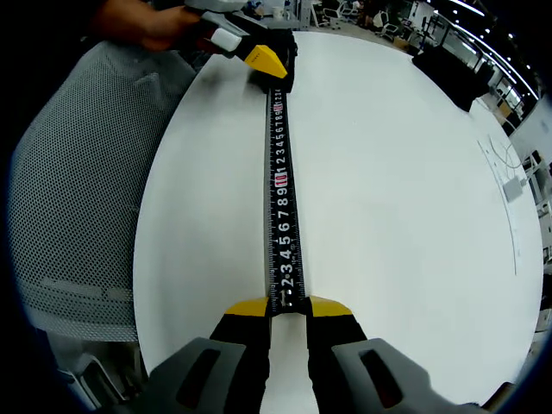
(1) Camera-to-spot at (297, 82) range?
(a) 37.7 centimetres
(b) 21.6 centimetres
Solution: (b) 21.6 centimetres
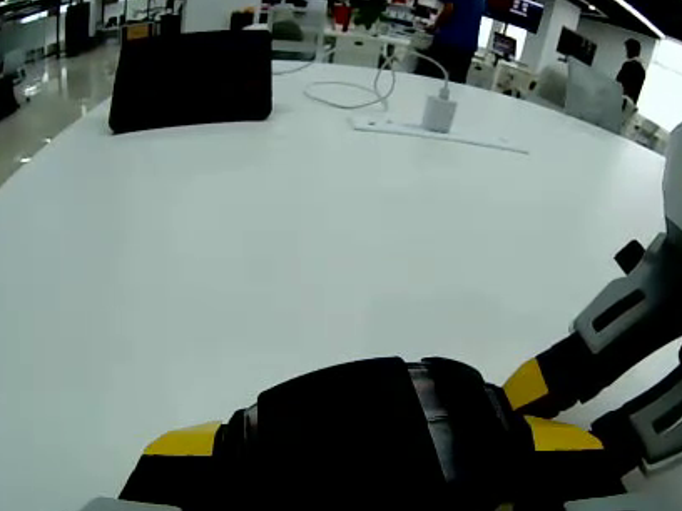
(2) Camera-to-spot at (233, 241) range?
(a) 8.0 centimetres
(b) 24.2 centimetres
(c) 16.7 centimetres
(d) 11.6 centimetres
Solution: (b) 24.2 centimetres
